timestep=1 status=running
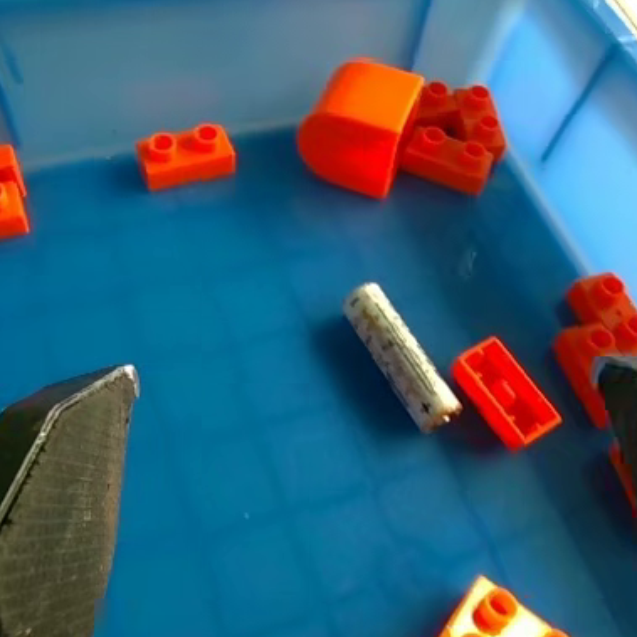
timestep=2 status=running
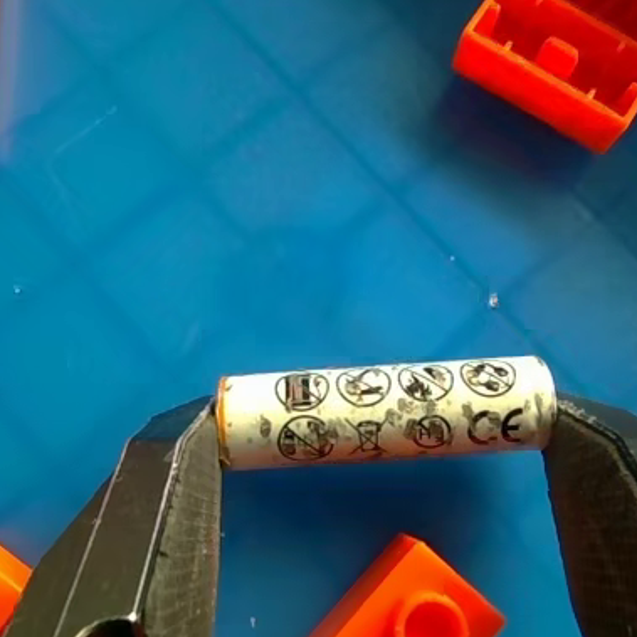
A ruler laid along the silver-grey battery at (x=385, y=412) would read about 1.9 in.
